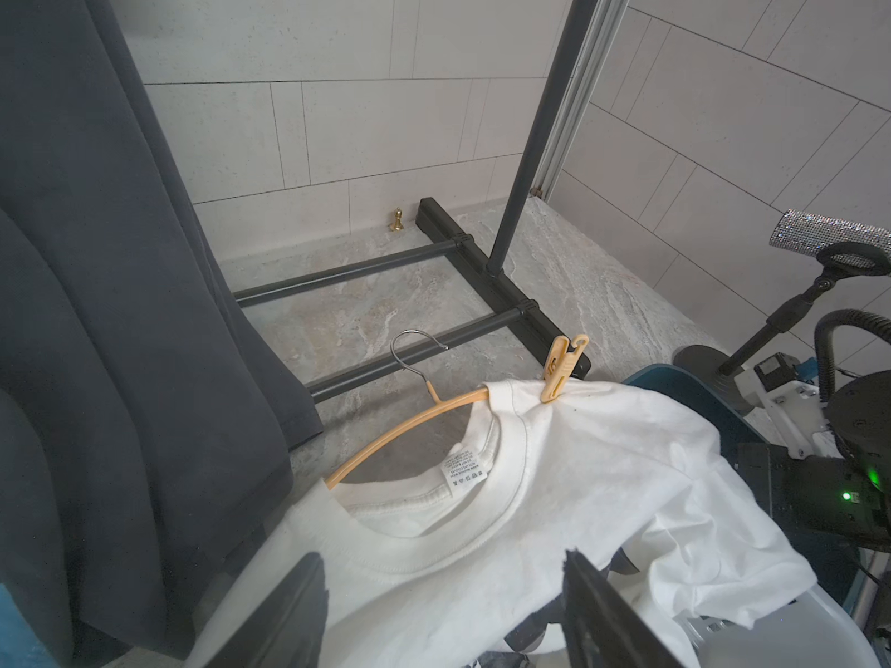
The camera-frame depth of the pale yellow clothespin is 12.3 inches.
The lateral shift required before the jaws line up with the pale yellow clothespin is 3.8 inches to the right.
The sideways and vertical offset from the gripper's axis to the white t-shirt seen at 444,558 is 0.1 inches to the left and 4.8 inches down.
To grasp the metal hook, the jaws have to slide left.
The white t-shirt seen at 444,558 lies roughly 5.9 inches from the fingertips.
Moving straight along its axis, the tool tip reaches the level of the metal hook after 14.8 inches.
